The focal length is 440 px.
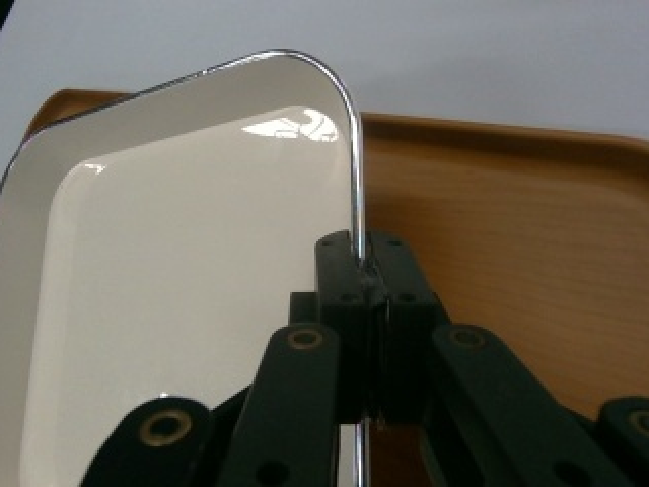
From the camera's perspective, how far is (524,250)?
0.128 metres

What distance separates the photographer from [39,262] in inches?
7.48

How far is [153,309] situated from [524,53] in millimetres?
158

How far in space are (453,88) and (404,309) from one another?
112 mm

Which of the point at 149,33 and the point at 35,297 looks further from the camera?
the point at 149,33

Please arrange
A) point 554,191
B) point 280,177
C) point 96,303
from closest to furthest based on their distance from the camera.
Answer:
point 554,191 < point 280,177 < point 96,303

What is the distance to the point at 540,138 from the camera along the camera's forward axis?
0.408ft

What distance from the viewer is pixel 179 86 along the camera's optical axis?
15.5 cm

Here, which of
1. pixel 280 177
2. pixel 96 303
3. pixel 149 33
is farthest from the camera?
pixel 149 33

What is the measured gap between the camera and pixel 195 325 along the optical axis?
0.495 feet

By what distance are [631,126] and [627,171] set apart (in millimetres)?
19

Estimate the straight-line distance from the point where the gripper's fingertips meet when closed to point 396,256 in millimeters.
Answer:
21

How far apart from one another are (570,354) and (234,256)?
10.4 cm

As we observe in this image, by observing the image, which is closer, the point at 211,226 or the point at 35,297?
the point at 211,226

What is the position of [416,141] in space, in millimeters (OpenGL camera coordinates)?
(32, 35, -151)

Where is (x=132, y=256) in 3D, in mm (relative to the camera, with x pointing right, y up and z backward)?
(-75, -5, -172)

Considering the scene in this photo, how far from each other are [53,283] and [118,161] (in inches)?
2.33

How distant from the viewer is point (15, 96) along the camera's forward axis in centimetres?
36.8

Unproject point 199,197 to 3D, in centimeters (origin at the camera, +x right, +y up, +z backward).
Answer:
(-4.7, 1.7, -16.5)

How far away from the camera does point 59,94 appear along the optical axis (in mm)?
295

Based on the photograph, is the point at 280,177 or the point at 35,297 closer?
the point at 280,177

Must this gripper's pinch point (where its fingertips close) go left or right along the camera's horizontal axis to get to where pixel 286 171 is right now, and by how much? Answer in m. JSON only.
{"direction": "left", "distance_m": 0.020}

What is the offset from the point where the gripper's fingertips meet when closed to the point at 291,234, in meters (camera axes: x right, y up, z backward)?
(-0.018, 0.009, -0.024)

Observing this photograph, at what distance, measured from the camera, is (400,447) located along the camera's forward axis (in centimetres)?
13.1

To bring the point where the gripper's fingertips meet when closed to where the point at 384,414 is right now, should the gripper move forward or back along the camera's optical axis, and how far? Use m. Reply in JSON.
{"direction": "back", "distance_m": 0.037}

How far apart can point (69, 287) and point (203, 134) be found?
8.5cm

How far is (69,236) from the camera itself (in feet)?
0.620
